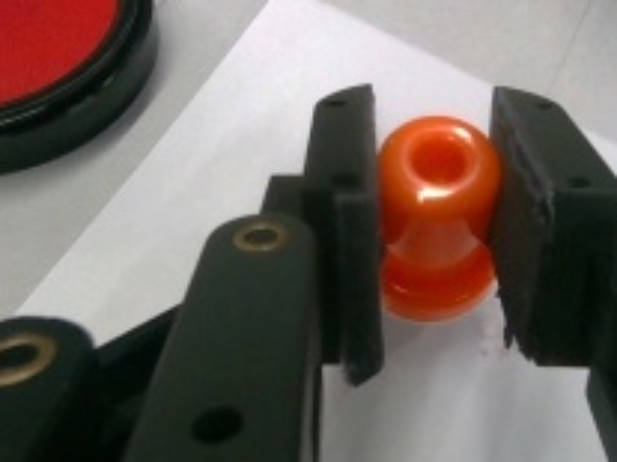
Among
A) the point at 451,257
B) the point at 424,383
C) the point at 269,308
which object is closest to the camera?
the point at 269,308

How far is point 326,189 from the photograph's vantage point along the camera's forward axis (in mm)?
73

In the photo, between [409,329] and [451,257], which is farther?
[409,329]

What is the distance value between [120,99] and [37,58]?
0.017m

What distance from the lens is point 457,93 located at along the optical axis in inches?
5.86

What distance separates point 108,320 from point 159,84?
0.178 ft

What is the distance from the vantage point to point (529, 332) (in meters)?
0.074

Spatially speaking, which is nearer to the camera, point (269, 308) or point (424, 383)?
point (269, 308)

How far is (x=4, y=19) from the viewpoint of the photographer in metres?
0.137

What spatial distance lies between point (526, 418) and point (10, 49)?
0.401ft

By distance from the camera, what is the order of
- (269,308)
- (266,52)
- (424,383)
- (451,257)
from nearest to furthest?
1. (269,308)
2. (451,257)
3. (424,383)
4. (266,52)

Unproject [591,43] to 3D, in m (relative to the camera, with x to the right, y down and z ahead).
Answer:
(0.074, -0.049, 0.159)

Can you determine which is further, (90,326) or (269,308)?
(90,326)

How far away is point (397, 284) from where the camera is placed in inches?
3.79

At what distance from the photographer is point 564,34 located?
160 millimetres

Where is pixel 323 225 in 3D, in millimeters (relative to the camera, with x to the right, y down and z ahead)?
(2, -1, 74)

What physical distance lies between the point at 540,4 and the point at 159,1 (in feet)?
0.320

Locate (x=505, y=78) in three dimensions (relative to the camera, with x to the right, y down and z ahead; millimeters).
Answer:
(48, -37, 152)

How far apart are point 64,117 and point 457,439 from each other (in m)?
0.095

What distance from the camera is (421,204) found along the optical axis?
0.083m

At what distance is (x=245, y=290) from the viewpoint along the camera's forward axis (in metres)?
0.063

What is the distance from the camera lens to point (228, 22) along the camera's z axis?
156mm

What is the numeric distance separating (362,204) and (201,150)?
0.074 metres
